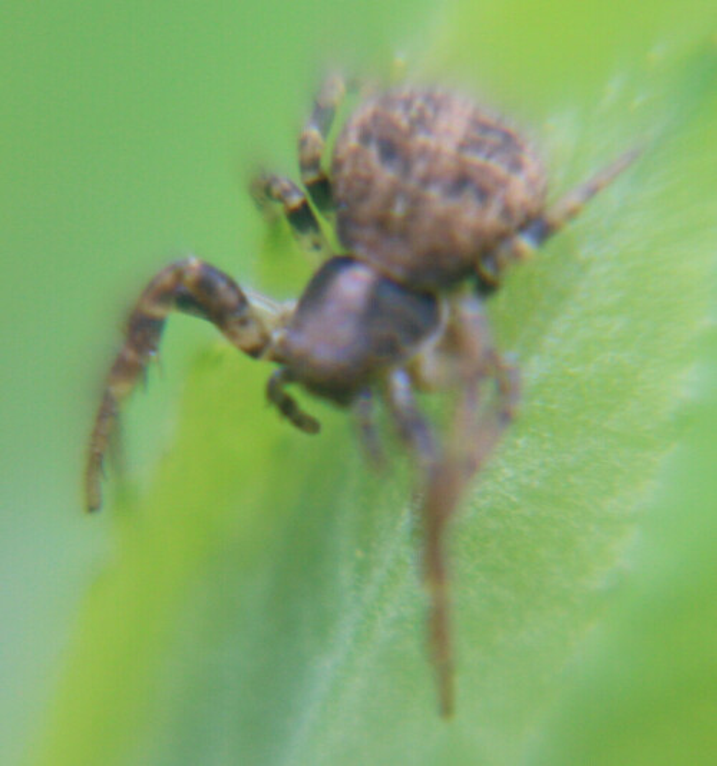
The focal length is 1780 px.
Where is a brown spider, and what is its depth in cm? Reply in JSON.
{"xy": [383, 291], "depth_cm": 3.2}
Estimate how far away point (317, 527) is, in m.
0.028
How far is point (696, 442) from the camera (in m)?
0.024
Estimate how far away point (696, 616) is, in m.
0.024
